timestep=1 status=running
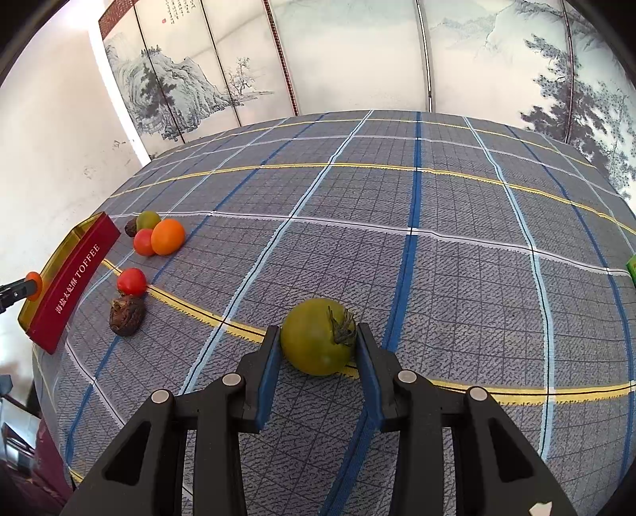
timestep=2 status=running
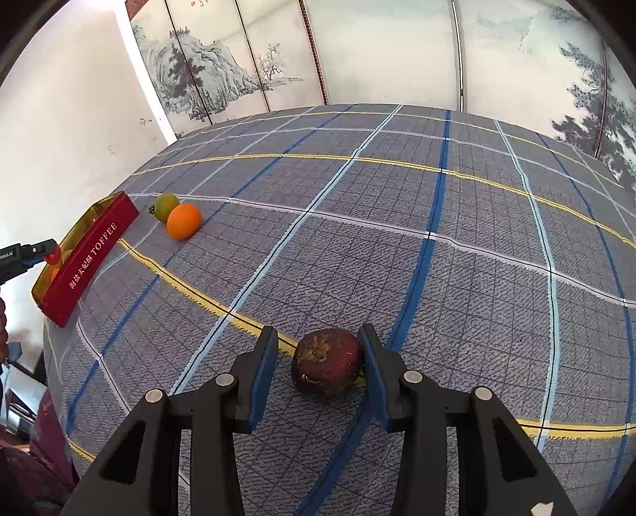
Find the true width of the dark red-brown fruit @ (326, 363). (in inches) 1.1 in
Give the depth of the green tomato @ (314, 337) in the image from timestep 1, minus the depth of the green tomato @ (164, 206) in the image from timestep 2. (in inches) -5.7 in
